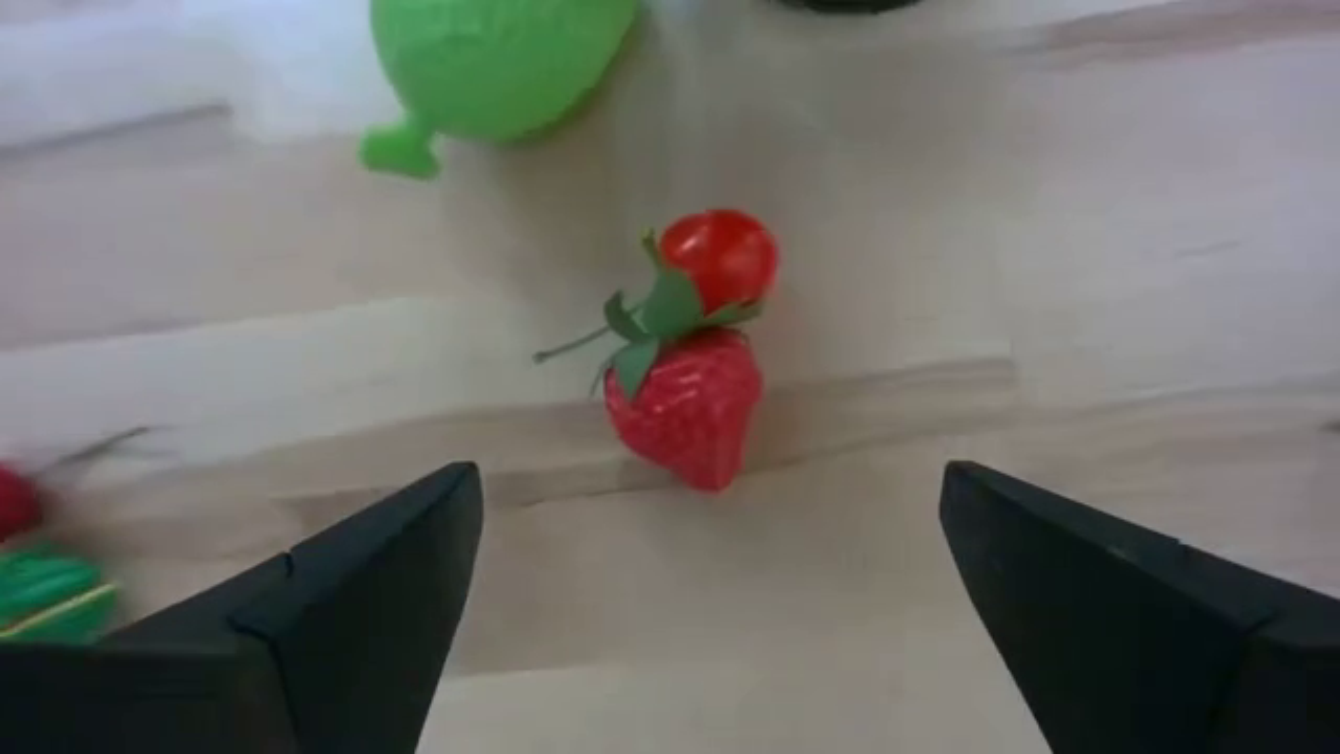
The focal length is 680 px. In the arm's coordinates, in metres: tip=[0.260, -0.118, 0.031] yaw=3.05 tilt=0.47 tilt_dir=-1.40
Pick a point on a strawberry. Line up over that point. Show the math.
Strawberry: pixel (685, 405)
Spot straight below the gripper: (737, 478)
Error right in the picture ≈ -0.008 m
Error up in the picture ≈ 0.014 m
Picture right, in the arm's axes = (cos(yaw), sin(yaw)) = (cos(3.05), sin(3.05)) = (-0.996, 0.091)
Picture up, in the arm's axes = (-sin(yaw), cos(yaw)) = (-0.091, -0.996)
Move = error right * picture right + error up * picture up = -0.008 * (-0.996, 0.091) + 0.014 * (-0.091, -0.996) = (0.007, -0.015) m
New position = tip + move = (0.260, -0.118) + (0.007, -0.015) = (0.267, -0.133) m
Distance to move = sqrt(0.007^2 + (-0.015)^2) = 0.017 m
Lined up before the move (within 0.02 m)? 0.017 < 0.02, so yes
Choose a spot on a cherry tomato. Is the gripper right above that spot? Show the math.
Cherry tomato: pixel (719, 256)
Spot straight below the gripper: (737, 478)
Error right in the picture ≈ -0.002 m
Error up in the picture ≈ 0.045 m
Picture right, in the arm's axes = (cos(yaw), sin(yaw)) = (cos(3.05), sin(3.05)) = (-0.996, 0.091)
Picture up, in the arm's axes = (-sin(yaw), cos(yaw)) = (-0.091, -0.996)
Move = error right * picture right + error up * picture up = -0.002 * (-0.996, 0.091) + 0.045 * (-0.091, -0.996) = (-0.002, -0.045) m
New position = tip + move = (0.260, -0.118) + (-0.002, -0.045) = (0.258, -0.163) m
Distance to move = sqrt((-0.002)^2 + (-0.045)^2) = 0.045 m
Lined up (within 0.02 m)? 0.045 >= 0.02, so no
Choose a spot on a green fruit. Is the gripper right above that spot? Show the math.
Green fruit: pixel (503, 51)
Spot straight below the gripper: (737, 478)
Error right in the picture ≈ -0.042 m
Error up in the picture ≈ 0.081 m
Picture right, in the arm's axes = (cos(yaw), sin(yaw)) = (cos(3.05), sin(3.05)) = (-0.996, 0.091)
Picture up, in the arm's axes = (-sin(yaw), cos(yaw)) = (-0.091, -0.996)
Move = error right * picture right + error up * picture up = -0.042 * (-0.996, 0.091) + 0.081 * (-0.091, -0.996) = (0.034, -0.084) m
New position = tip + move = (0.260, -0.118) + (0.034, -0.084) = (0.294, -0.202) m
Distance to move = sqrt(0.034^2 + (-0.084)^2) = 0.091 m
Lined up (within 0.02 m)? 0.091 >= 0.02, so no
